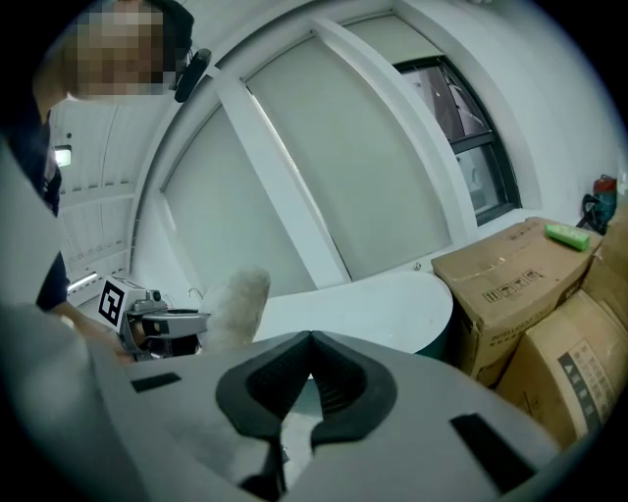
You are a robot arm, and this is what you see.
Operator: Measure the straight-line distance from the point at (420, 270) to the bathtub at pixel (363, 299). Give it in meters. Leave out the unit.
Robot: 0.410
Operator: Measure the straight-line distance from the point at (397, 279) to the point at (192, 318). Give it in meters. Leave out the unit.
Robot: 0.808
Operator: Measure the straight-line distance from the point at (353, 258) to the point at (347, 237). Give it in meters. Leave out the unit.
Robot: 0.154
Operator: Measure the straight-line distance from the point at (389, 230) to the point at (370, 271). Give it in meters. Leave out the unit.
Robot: 0.312
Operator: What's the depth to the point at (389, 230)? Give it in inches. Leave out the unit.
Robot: 36.1
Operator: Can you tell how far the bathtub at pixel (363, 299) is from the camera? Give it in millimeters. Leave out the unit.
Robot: 771
